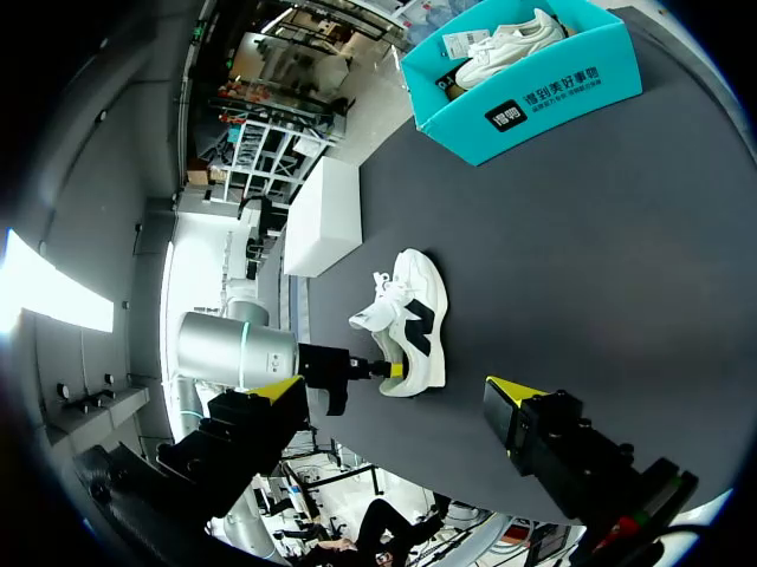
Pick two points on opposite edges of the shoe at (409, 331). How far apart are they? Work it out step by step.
Actual span ≈ 23.9 cm
Edges: (383, 274), (434, 386)
Span in the image = sqrt((434 - 383)^2 + (386 - 274)^2) = 123 px
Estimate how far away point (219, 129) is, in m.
2.111
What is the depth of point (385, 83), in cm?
227.5
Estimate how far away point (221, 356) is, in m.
0.260
